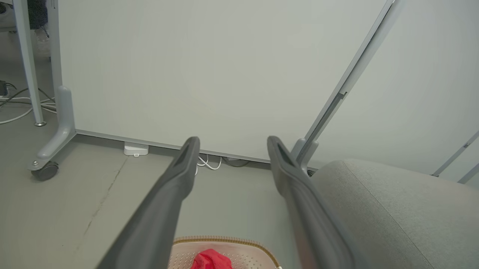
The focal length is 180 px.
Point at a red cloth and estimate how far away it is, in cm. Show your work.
Pixel: (210, 260)
Edge pixels: (194, 258), (229, 258)
Span in pixels = 229 − 194 = 35 px
True span ≈ 7.5 cm
Depth = focal length × true span / span in pixels = 180 × 7.5 / 35 = 38.6 cm
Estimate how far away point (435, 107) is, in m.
0.88
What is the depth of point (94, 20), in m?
0.50
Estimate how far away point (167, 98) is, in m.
0.66
